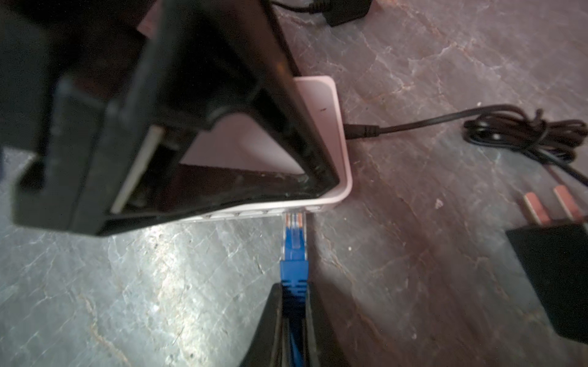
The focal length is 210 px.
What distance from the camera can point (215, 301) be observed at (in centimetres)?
10.2

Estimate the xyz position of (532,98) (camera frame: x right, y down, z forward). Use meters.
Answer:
(0.172, -0.053, 0.146)

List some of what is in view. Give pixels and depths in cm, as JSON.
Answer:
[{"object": "plug", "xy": [294, 231], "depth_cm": 9.9}]

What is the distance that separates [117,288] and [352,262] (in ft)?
0.390

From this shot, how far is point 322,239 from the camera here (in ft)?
0.368

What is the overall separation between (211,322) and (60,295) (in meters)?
0.075

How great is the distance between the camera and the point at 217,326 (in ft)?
0.323

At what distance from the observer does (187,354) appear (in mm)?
95

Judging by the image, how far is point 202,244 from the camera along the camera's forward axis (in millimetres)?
109

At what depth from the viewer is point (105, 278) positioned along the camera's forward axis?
0.339 ft

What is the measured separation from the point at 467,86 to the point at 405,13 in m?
0.076

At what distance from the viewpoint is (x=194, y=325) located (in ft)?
0.322

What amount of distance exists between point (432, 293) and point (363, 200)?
5.5 centimetres

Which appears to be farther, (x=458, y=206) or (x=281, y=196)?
(x=458, y=206)

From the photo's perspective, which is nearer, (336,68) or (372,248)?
(372,248)

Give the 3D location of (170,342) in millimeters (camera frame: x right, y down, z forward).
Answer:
(-56, 72, 96)

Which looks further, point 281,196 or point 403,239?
point 403,239

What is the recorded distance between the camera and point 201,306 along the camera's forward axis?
0.330 ft
